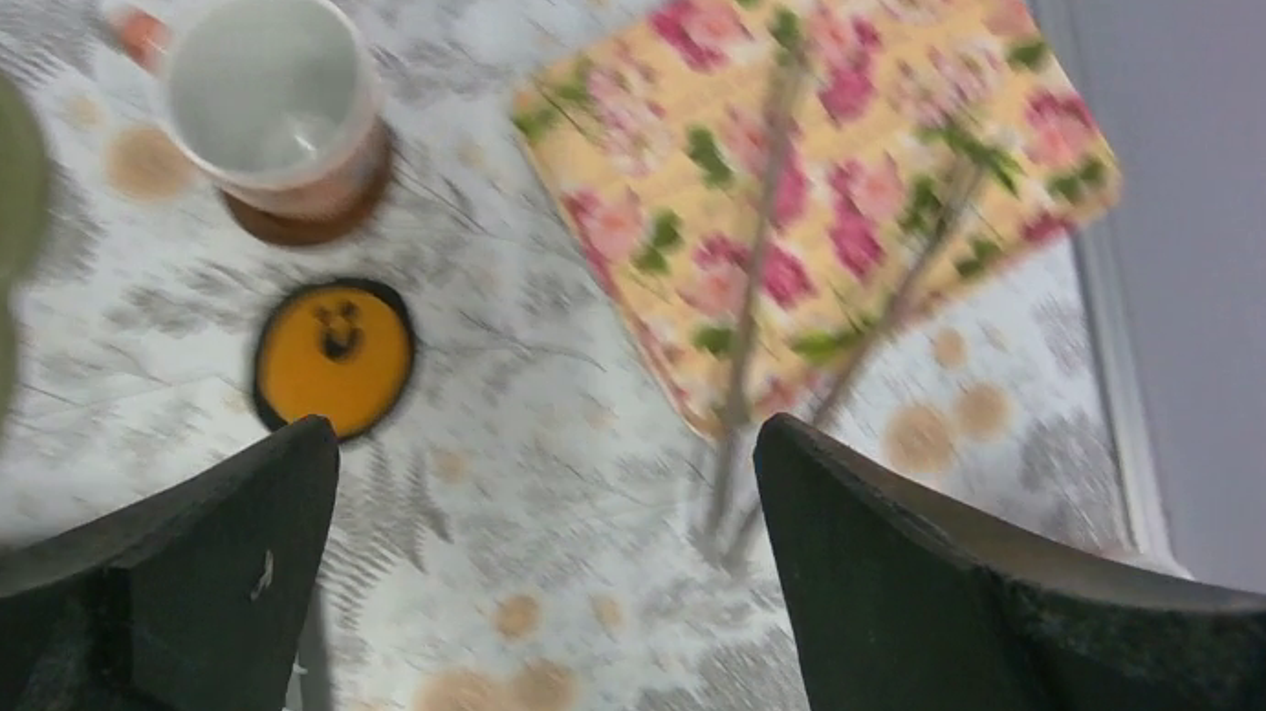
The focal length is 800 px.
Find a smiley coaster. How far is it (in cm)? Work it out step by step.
Position in the image: (334, 345)
Opposite edges: (258, 342), (411, 371)
Size in the image = √((411 − 258)² + (371 − 342)²) = 156 px
Actual size ≈ 7.6 cm
Depth = focal length × actual size ÷ size in the image = 800 × 7.6 ÷ 156 = 39.0 cm
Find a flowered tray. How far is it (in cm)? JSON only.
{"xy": [938, 88], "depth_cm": 44.7}
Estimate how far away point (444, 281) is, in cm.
40.6
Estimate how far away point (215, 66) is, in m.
0.31
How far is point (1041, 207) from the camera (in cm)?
44.7
